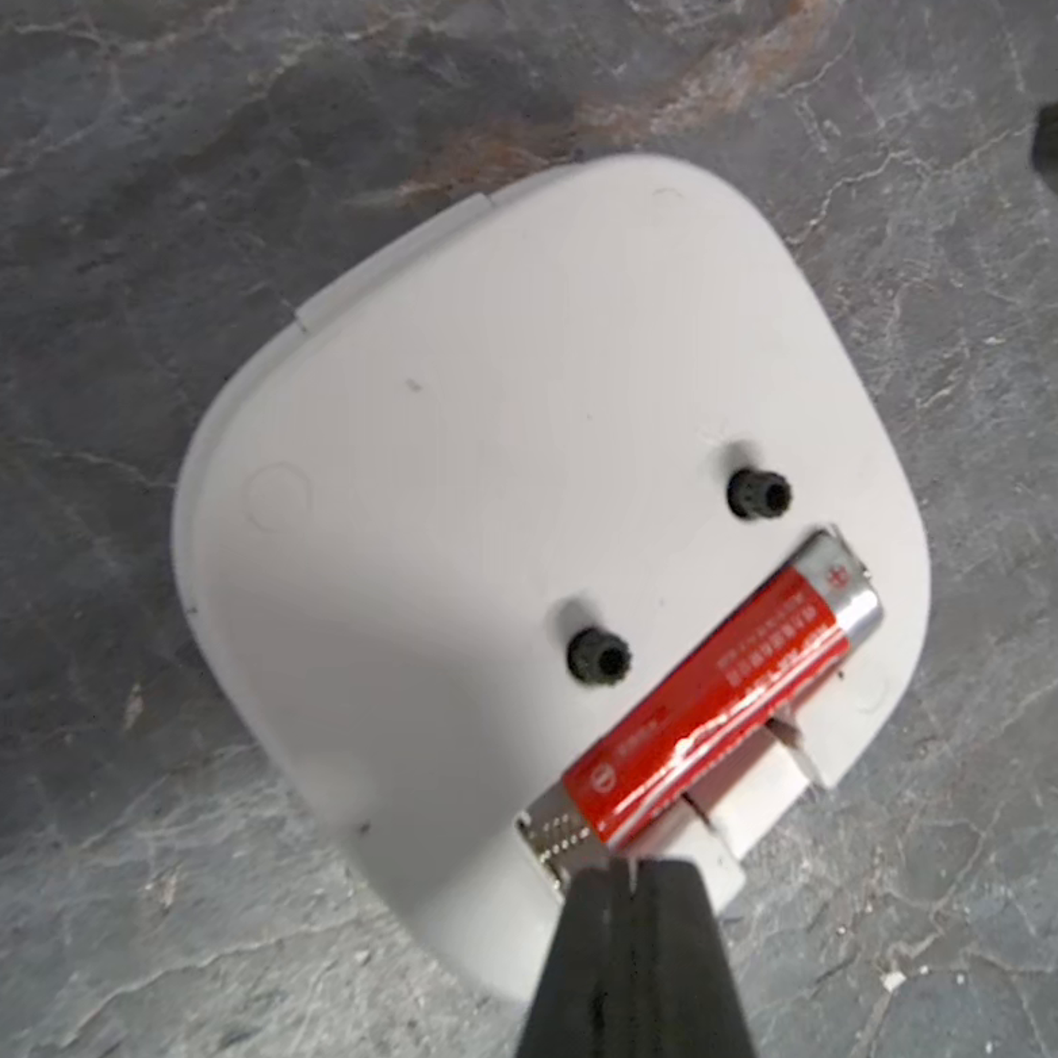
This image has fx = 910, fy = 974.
Q: Roughly how long would you say the battery is? Answer in a sentence.
A: Judging from the image, the battery is about 4.9 centimeters long.
Q: What distance is the battery from the camera at? Tell me briefly.
A: The camera is separated from the battery by 11.0 centimeters.
